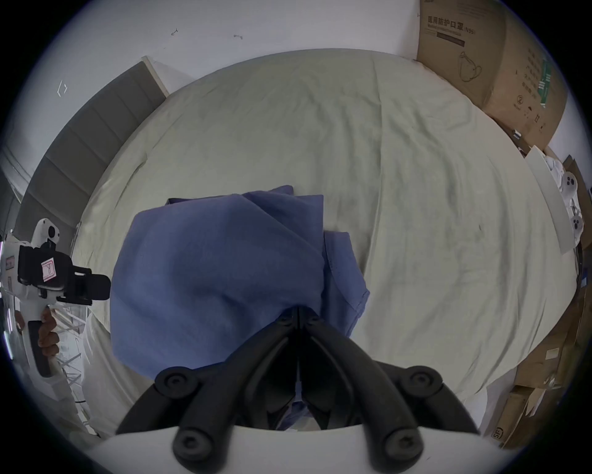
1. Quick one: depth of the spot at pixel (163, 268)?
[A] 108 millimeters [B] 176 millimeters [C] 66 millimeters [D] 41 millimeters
A
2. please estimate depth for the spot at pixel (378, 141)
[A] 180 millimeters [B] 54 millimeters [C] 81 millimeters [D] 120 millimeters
A
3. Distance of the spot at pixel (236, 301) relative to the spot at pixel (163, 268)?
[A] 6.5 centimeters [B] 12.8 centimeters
A
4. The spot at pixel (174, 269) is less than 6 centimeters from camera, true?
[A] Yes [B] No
B
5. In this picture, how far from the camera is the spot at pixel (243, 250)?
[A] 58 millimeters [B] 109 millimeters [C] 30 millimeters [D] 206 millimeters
B
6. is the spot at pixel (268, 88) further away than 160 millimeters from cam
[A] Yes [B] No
A
